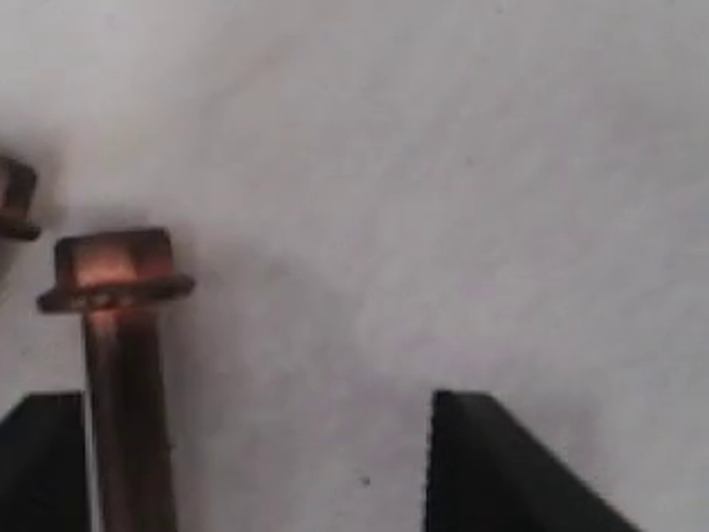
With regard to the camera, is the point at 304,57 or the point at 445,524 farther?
the point at 304,57

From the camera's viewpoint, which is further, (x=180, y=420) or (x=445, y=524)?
(x=180, y=420)

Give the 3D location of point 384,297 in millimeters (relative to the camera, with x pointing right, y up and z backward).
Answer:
(4, -4, -143)

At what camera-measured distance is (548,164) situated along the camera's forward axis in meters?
0.14

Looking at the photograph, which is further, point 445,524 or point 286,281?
point 286,281

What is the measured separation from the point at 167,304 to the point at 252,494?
0.086 feet

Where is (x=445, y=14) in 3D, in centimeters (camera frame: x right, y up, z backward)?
(1.2, 3.3, -14.3)

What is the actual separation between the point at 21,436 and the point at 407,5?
2.93 inches

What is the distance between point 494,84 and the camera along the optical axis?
14.4 centimetres

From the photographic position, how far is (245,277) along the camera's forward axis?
0.14 meters

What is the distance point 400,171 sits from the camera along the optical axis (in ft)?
0.47

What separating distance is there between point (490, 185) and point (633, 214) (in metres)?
0.02

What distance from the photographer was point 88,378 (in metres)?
0.13

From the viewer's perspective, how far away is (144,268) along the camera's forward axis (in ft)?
0.43

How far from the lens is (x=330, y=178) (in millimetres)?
142

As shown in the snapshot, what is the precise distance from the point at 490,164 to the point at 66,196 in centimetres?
5.4

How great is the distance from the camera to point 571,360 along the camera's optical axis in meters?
0.14

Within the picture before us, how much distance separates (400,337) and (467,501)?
1.59 inches

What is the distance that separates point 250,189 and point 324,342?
0.071 feet

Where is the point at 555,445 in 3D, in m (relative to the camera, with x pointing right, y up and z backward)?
(0.025, -0.022, -0.145)

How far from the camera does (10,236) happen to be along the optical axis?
13.3 cm
